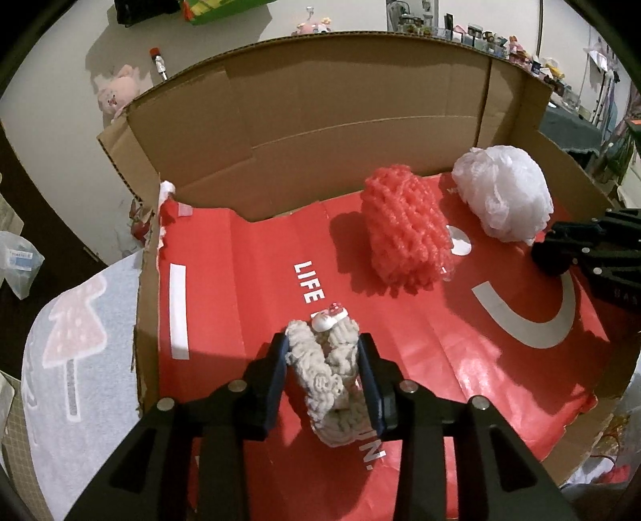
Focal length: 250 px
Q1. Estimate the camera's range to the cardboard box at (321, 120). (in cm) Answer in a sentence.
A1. The depth is 14.3 centimeters.

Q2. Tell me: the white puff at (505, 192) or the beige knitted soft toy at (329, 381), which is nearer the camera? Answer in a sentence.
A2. I'd say the beige knitted soft toy.

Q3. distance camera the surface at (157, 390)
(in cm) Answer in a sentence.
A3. The depth is 7.9 centimeters.

